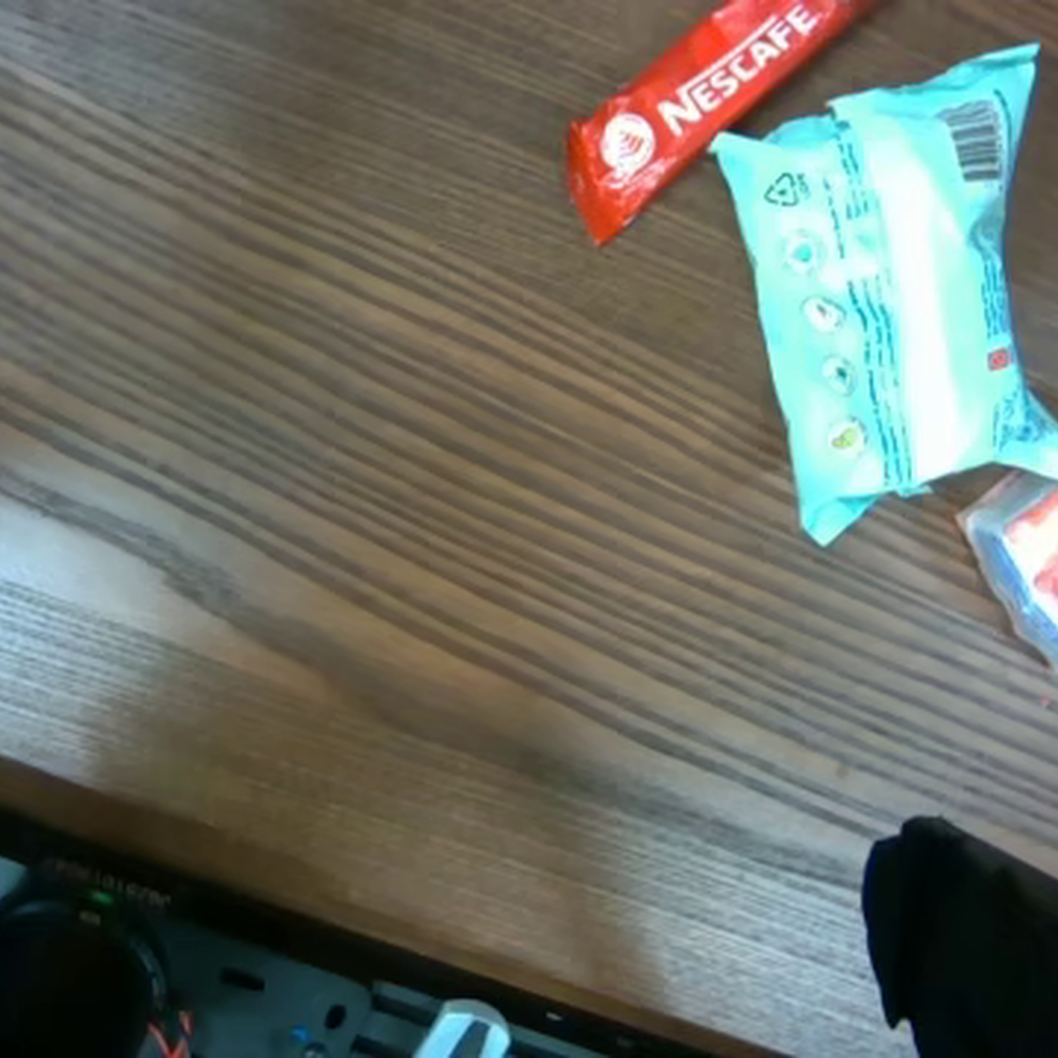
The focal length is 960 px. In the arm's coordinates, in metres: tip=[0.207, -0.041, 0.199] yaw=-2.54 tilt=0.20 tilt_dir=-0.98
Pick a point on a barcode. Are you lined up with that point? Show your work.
Barcode: at (974, 121)
Spot straight below the gripper: (427, 464)
Offset right in the picture: about 0.141 m
Offset up in the picture: about 0.100 m
Picture right, in the arm's axes = (cos(yaw), sin(yaw)) = (cos(-2.54), sin(-2.54)) = (-0.824, -0.566)
Picture up, in the arm's axes = (-sin(yaw), cos(yaw)) = (0.566, -0.824)
Move = offset right * picture right + offset up * picture up = 0.141 * (-0.824, -0.566) + 0.100 * (0.566, -0.824) = (-0.060, -0.162) m
Goal = tip + move = (0.207, -0.041) + (-0.060, -0.162) = (0.147, -0.203) m
Length of the move = sqrt((-0.060)^2 + (-0.162)^2) = 0.173 m
Lined up (within 0.02 m)? 0.173 >= 0.02, so no
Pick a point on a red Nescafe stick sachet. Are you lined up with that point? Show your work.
Red Nescafe stick sachet: at (706, 83)
Spot straight below the gripper: (427, 464)
Offset right in the picture: about 0.076 m
Offset up in the picture: about 0.111 m
Picture right, in the arm's axes = (cos(yaw), sin(yaw)) = (cos(-2.54), sin(-2.54)) = (-0.824, -0.566)
Picture up, in the arm's axes = (-sin(yaw), cos(yaw)) = (0.566, -0.824)
Move = offset right * picture right + offset up * picture up = 0.076 * (-0.824, -0.566) + 0.111 * (0.566, -0.824) = (0.000, -0.134) m
Goal = tip + move = (0.207, -0.041) + (0.000, -0.134) = (0.207, -0.175) m
Length of the move = sqrt(0.000^2 + (-0.134)^2) = 0.134 m
Lined up (within 0.02 m)? 0.134 >= 0.02, so no
